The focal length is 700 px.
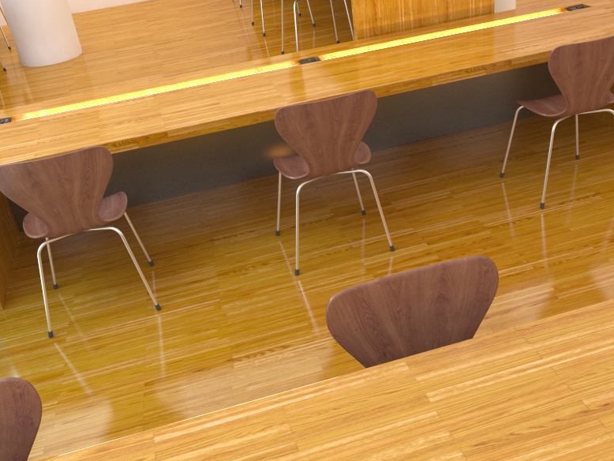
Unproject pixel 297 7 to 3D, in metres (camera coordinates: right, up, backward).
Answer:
(-0.08, 1.75, -5.55)

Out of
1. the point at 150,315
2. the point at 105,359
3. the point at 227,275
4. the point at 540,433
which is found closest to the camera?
the point at 540,433

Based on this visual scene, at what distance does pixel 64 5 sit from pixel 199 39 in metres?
0.93

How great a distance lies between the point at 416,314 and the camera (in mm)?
1509

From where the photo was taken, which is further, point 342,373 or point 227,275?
point 227,275

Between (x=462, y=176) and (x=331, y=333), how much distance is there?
2136 millimetres

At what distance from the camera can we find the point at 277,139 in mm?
3633

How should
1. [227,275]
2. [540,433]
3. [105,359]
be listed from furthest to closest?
[227,275] → [105,359] → [540,433]

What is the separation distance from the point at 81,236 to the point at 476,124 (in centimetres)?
218

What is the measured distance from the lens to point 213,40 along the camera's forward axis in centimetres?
492

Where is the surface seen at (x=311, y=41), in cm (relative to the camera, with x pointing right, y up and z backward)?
(3, 122, -456)

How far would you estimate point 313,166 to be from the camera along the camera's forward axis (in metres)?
2.66

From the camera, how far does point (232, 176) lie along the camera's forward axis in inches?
144

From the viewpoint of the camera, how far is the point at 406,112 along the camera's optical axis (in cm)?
375

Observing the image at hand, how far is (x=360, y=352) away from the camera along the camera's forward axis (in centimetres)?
149

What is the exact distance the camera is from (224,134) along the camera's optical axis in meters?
3.55

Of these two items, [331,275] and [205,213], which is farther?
[205,213]

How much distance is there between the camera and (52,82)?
4.48 meters

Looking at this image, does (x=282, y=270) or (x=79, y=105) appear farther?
(x=79, y=105)

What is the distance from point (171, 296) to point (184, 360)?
0.43 meters

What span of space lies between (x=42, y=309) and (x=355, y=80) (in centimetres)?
159

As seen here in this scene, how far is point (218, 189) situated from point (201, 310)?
3.56 ft

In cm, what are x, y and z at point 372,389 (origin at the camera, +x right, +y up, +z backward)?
(12, -30, -130)
